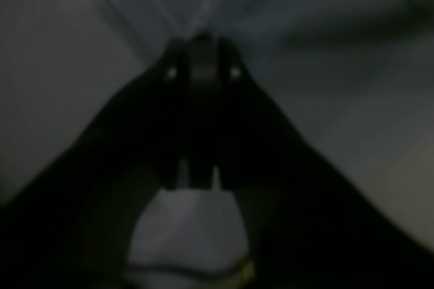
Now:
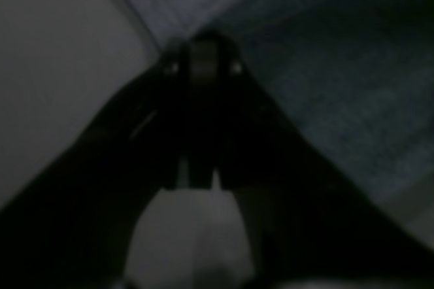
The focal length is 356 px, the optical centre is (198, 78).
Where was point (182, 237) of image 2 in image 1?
[6, 3]
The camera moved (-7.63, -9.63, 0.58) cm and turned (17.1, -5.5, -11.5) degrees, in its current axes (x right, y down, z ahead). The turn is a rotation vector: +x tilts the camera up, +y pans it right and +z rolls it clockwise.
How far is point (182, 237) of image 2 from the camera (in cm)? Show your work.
Match in image 1: (6, 3)
Lens distortion: small
Corrected for the turn = (6, 3) rotated by (-17.1, 5.5, 11.5) degrees = (60, 80)
Shift in y = 80 − 237 = -157 px
Pixels from centre = 80 − 78 = 2 px
Depth = (focal length × move down − pixels from centre × move ahead) ÷ shift = (356 × (-9.63) − 2 × 0.58) ÷ (-157) = (-3428.28 − 1.16) ÷ (-157) = -3429.44 ÷ (-157) = 21.8 cm
